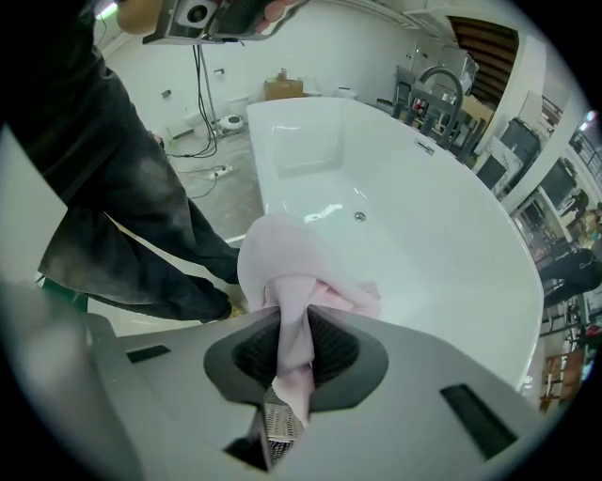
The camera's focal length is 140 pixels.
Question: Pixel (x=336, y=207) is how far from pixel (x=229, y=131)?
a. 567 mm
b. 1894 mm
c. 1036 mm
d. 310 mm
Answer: b

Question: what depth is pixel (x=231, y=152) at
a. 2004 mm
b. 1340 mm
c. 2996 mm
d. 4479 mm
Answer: b

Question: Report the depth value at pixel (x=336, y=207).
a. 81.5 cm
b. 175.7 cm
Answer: a

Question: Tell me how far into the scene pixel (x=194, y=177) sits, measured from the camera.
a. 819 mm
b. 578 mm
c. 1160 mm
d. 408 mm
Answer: c

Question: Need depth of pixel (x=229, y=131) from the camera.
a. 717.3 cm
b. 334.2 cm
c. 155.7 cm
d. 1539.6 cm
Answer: c

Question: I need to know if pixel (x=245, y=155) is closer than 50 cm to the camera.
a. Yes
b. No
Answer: b

